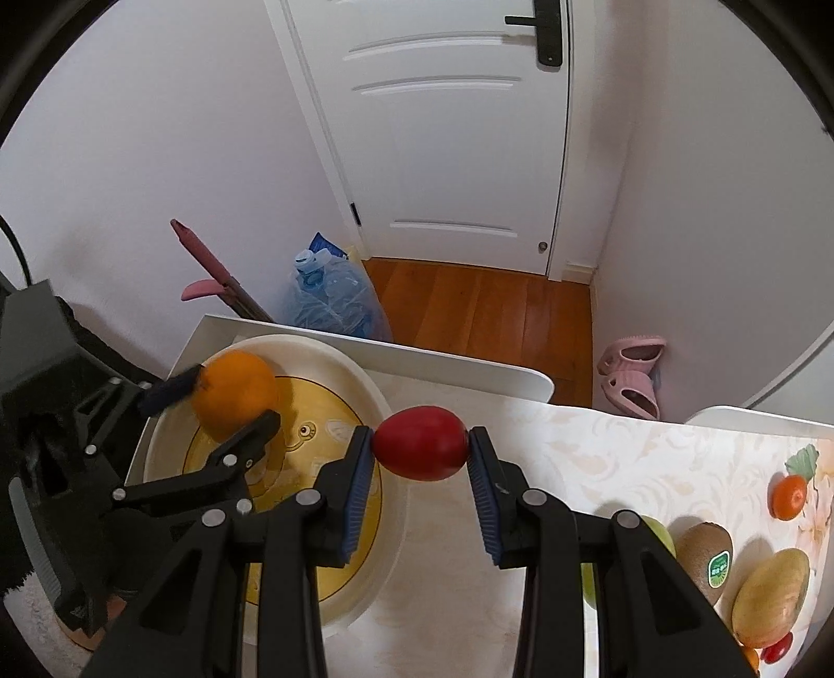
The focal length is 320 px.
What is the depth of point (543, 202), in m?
0.902
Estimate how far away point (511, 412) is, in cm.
18.3
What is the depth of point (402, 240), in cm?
124.3
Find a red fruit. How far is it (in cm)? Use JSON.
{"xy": [421, 443], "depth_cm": 10.3}
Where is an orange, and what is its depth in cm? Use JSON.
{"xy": [235, 387], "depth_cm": 16.2}
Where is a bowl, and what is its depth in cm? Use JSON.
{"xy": [328, 394], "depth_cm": 20.3}
